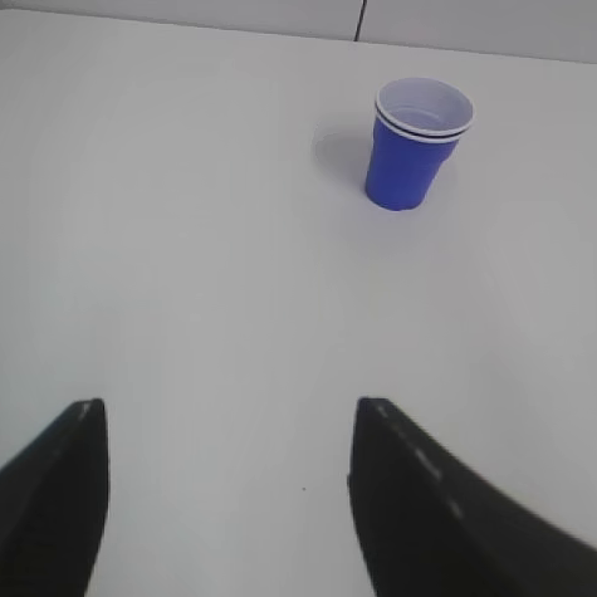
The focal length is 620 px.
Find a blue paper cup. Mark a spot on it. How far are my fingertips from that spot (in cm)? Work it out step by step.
Where the fingertips would meet: at (229, 443), depth: about 12.0 cm
Blue paper cup: at (411, 141), depth: about 45.6 cm
Ahead = object depth - fingertip depth = 45.6 - 12.0 = 33.6 cm
Right of the fingertips: about 14.0 cm
Down from the fingertips: about -13.4 cm
Straight-line distance = sqrt(ahead^2 + right^2 + down^2) = sqrt(33.6^2 + 14.0^2 + (-13.4)^2) = 38.8 cm
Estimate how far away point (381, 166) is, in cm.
49.3
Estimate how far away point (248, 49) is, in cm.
66.5
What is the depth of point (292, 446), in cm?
37.5
